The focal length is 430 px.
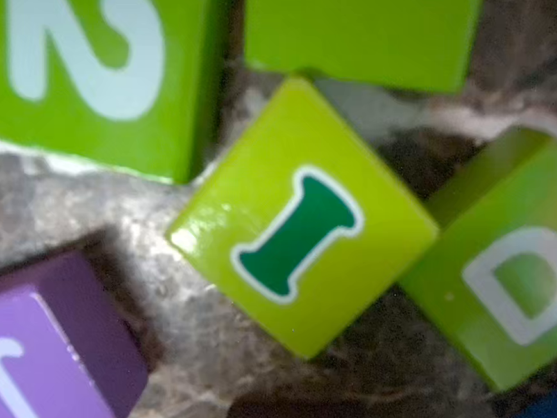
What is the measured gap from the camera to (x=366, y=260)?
0.200 ft

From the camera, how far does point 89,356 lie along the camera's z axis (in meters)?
0.08

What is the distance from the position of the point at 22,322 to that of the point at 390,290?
2.57 inches

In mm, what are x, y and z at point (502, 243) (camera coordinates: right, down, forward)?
(34, 5, 63)

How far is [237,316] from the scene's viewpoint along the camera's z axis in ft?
0.29

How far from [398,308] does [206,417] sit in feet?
0.16

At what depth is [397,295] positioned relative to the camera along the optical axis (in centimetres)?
8.3

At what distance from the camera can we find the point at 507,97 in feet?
0.23

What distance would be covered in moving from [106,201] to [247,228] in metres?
0.04

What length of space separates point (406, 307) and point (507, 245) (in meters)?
0.03

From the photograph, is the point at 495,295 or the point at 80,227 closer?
the point at 495,295

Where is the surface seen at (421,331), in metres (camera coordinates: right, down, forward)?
(0.030, 0.024, 0.084)

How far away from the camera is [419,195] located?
0.08 meters

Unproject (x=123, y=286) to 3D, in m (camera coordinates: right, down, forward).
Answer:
(-0.031, 0.015, 0.088)

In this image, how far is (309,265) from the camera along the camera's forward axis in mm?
62

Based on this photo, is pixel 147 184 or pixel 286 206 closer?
pixel 286 206

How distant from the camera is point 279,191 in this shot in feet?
0.20

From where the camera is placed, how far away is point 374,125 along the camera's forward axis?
75 mm
